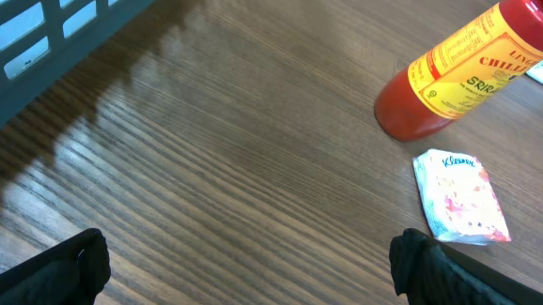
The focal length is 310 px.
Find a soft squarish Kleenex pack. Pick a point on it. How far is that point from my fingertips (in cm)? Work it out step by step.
Where the fingertips would meet: pixel (252, 244), depth ≈ 9.5 cm
Soft squarish Kleenex pack: pixel (460, 198), depth ≈ 24.0 cm
Ahead = object depth - fingertip depth = 24.0 - 9.5 = 14.5 cm
Right of the fingertips ≈ 16.4 cm
Down from the fingertips ≈ 1.5 cm
Total distance = √(ahead² + right² + down²) = √(14.5² + 16.4² + 1.5²) = 21.9 cm
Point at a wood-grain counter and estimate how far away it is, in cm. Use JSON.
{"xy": [236, 136], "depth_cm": 22.9}
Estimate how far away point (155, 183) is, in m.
0.19
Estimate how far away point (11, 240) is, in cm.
15.6
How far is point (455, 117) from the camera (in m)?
0.25
